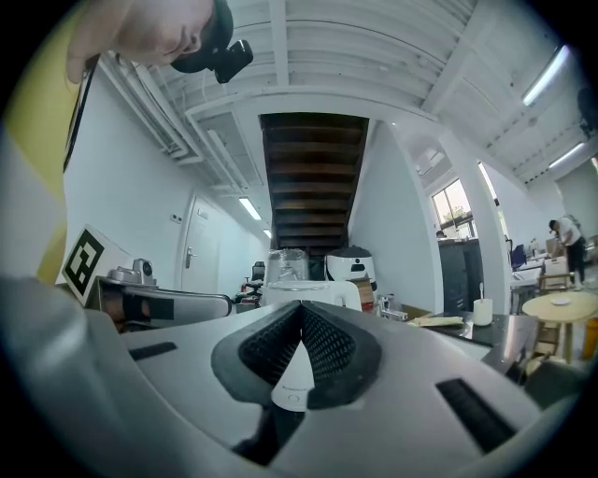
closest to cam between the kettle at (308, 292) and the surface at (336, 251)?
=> the kettle at (308, 292)
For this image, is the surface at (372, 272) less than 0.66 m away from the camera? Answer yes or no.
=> no
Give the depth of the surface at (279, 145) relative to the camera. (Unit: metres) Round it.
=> 1.6 m
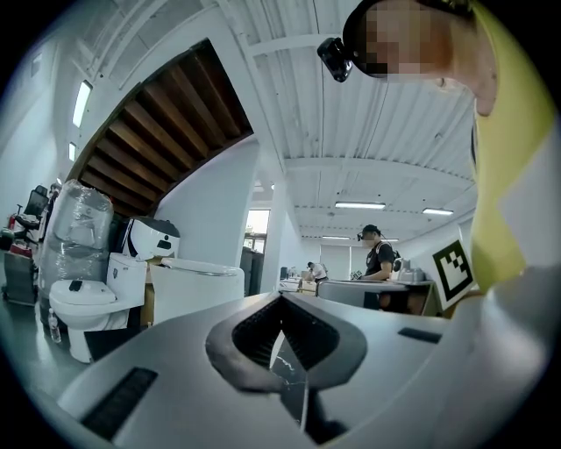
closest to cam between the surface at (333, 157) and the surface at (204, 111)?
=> the surface at (204, 111)
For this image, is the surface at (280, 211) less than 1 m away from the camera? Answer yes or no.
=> no
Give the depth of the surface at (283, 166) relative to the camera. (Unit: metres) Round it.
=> 2.1 m
